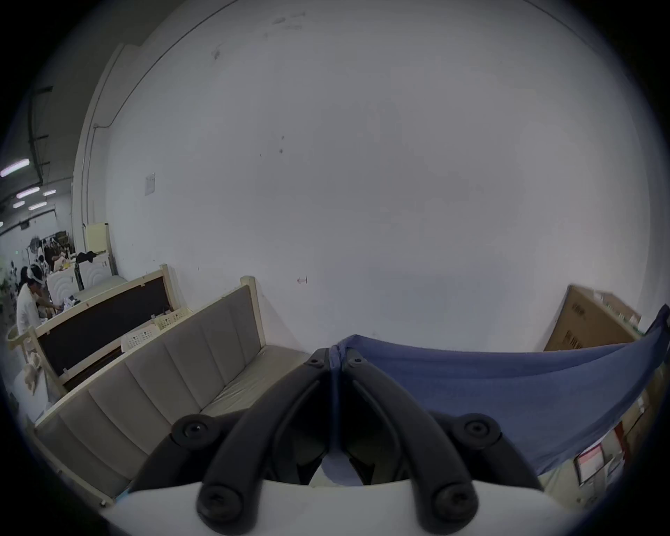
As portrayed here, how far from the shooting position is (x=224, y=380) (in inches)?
26.43

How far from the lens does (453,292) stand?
664mm

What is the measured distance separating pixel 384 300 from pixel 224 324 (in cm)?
64.7

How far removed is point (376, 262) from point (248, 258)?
583 millimetres

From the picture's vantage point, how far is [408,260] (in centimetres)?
68.3

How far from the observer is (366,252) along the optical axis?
720 mm

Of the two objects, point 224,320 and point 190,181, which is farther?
point 190,181

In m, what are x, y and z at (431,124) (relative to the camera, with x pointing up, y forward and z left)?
(0.495, 0.510, -0.331)

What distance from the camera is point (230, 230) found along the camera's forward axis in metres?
0.869

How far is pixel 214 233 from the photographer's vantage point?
90.4 cm

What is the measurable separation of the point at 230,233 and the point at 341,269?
572 millimetres

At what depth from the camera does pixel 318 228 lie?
744mm

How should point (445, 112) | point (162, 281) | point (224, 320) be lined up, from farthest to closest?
point (162, 281)
point (224, 320)
point (445, 112)

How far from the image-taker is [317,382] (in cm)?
7.7

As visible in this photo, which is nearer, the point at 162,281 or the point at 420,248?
the point at 420,248

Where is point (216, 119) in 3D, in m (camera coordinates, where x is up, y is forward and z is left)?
(0.781, 0.715, 0.619)

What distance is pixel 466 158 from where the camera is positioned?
20.13 inches

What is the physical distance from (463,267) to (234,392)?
1023mm

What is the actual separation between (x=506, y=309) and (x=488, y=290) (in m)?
0.140

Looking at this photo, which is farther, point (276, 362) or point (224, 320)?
point (276, 362)

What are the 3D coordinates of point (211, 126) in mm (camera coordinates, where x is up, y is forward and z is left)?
(752, 734, 655)

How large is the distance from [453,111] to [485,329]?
2.819 ft

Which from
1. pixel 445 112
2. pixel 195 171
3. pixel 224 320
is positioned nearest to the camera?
pixel 445 112
